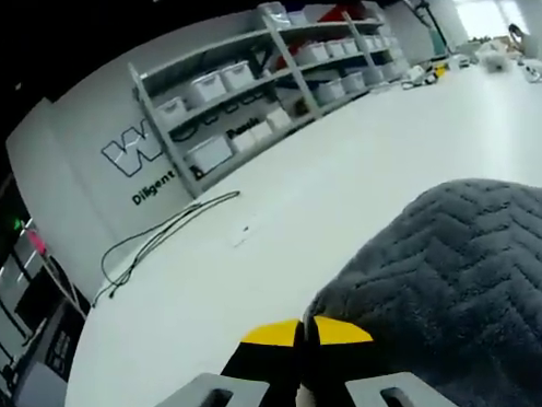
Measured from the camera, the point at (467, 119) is 27.5 centimeters away.
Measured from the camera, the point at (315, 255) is 20.5 centimeters away.
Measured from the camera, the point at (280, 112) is 252.0 centimeters away.
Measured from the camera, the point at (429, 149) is 25.8 centimeters away.
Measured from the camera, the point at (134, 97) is 208.0 centimeters away.
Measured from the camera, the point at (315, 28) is 240.4 centimeters away.
